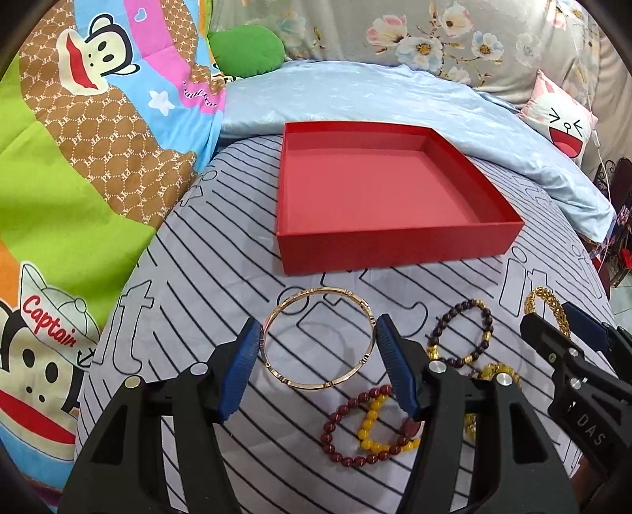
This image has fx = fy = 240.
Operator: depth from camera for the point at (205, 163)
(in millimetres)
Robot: 356 mm.
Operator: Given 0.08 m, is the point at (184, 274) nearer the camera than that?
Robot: No.
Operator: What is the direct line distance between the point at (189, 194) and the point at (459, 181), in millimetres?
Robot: 369 mm.
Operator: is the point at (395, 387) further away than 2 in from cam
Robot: Yes.
